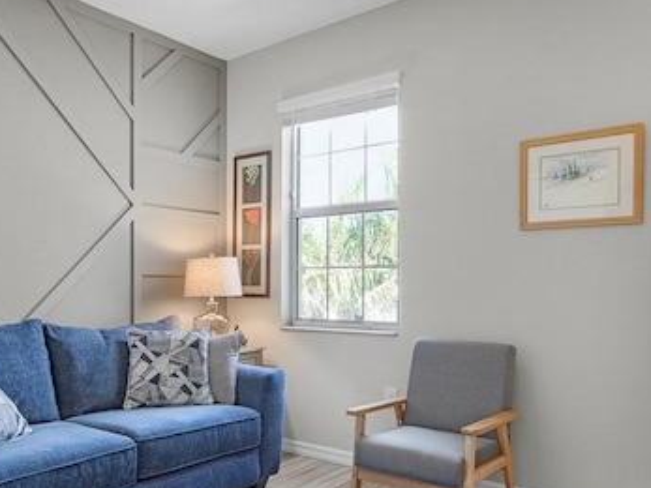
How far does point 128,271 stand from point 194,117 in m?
1.26

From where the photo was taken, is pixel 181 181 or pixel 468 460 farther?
pixel 181 181

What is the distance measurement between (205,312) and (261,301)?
41cm

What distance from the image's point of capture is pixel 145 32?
12.9 feet

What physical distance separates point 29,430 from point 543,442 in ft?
8.15

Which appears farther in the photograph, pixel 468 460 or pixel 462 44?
pixel 462 44

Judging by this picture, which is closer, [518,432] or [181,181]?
[518,432]

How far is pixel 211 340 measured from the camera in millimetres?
3274

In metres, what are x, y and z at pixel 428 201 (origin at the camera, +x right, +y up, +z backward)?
(0.59, 0.24, -3.46)

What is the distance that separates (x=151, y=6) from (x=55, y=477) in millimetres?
2779

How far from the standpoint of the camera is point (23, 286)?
3.20 m

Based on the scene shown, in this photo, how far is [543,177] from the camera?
10.1 ft

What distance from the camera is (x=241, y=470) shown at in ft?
9.75

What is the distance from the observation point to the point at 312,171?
4.11 meters

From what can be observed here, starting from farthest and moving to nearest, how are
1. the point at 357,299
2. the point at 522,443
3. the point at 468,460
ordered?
the point at 357,299, the point at 522,443, the point at 468,460

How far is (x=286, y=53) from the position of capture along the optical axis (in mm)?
4168

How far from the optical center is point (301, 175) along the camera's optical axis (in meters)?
4.17

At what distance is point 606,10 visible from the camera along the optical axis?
9.70ft

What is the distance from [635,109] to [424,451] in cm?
187

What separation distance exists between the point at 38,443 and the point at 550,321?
8.06ft

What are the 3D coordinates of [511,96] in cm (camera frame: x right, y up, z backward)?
(98, 77, -321)

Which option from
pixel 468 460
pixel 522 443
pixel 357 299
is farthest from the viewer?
pixel 357 299

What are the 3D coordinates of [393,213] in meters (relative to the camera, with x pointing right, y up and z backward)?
(0.42, 0.19, -3.69)
